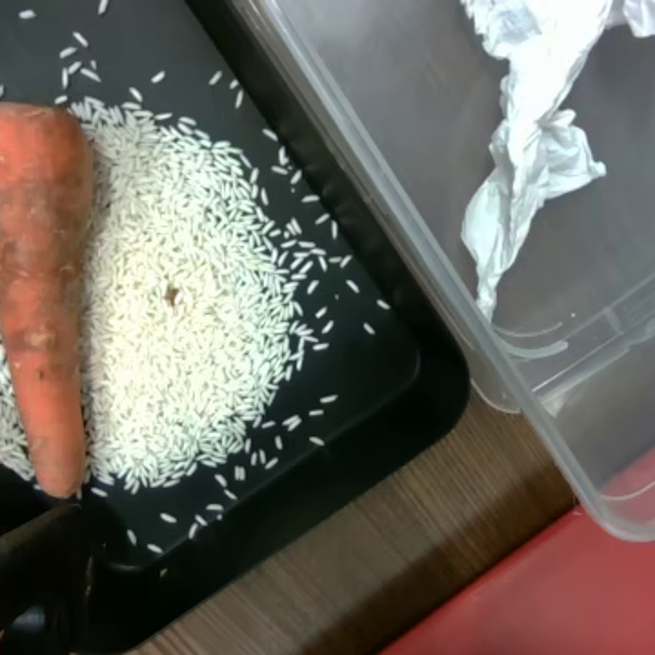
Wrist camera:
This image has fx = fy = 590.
> How far apart sideways are the gripper tips and the carrot @ [28, 151], and in what direction (cm)? Tell me briefly.
Around 11.1 cm to the left.
> To point my fingers straight at the white tissue @ [537, 33], up or down in my image? Tell me briefly.
Direction: up.
> Is the gripper's aim off the black tray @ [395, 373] by no more than 4 cm? True or false?
False.
> what's the side-to-side gap from the fingers to the white tissue @ [537, 33]
[cm] Tell me briefly.
I'd say 5.4 cm to the right.
> How far away along the pointing direction is the carrot @ [28, 151] from the gripper fingertips (cm)? Tell me briefly.
11.9 cm more.
